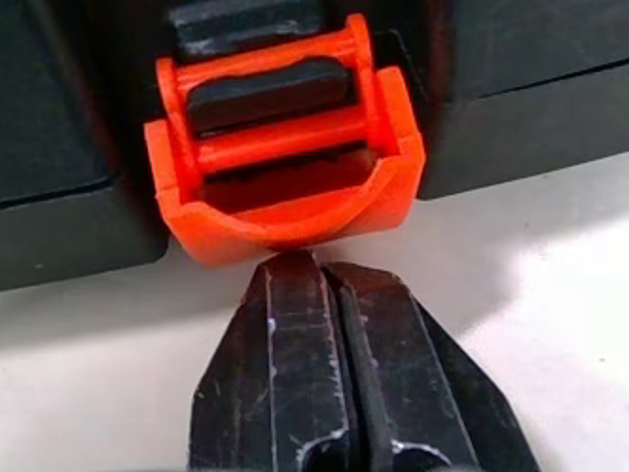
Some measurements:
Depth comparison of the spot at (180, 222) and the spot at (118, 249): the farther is the spot at (118, 249).
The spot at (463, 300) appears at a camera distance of 11 cm.
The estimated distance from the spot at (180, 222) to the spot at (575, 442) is 6 cm.
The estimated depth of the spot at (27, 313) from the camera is 11 cm.
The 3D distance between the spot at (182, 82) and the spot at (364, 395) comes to 4 cm.
